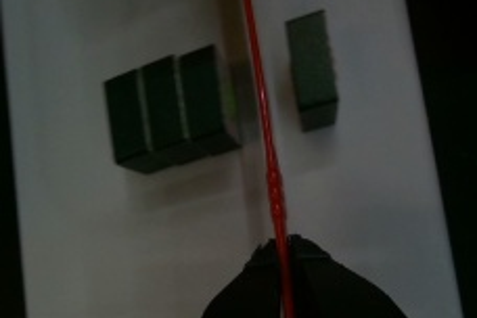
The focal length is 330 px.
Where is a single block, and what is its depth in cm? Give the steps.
Pixel: (316, 70)
Edges: (290, 74), (334, 67)
Size in the image = sqrt((334 - 290)**2 + (74 - 67)**2) = 45 px
Actual size ~ 2.0 cm
Distance = focal length * actual size / size in the image = 330 * 2.0 / 45 = 14.7 cm
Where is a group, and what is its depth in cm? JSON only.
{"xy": [168, 109], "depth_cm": 16.2}
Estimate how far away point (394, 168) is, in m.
0.185
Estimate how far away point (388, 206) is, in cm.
18.4
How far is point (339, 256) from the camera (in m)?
0.186
